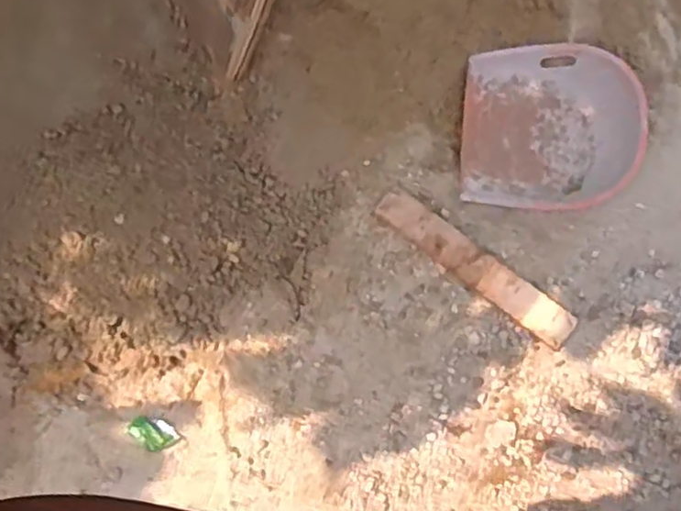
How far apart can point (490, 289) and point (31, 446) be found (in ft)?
3.417

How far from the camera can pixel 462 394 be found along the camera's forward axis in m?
1.444

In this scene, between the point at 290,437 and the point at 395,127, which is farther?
the point at 395,127

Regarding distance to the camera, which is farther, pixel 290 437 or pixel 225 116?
pixel 225 116

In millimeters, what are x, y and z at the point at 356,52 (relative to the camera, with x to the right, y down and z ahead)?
(44, -504, 1722)

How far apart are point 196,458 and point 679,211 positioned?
122.7 centimetres

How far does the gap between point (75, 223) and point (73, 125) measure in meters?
0.358

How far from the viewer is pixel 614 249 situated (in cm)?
154.2

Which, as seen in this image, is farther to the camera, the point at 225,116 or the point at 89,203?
the point at 225,116

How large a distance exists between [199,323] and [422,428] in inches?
21.31

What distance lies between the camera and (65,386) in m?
1.481

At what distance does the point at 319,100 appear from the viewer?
1763 millimetres

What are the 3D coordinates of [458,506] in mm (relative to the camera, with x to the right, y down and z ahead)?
(241, 510, 1352)

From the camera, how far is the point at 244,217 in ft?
5.197

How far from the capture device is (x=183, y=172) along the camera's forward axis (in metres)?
1.553

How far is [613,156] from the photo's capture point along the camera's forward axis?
1.637 m

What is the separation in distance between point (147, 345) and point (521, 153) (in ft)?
3.189

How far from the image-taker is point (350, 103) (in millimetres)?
1765

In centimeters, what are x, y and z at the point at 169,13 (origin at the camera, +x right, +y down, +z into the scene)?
(-44.5, -63.0, 183.0)

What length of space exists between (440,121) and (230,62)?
524 mm

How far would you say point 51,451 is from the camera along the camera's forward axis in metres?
1.451
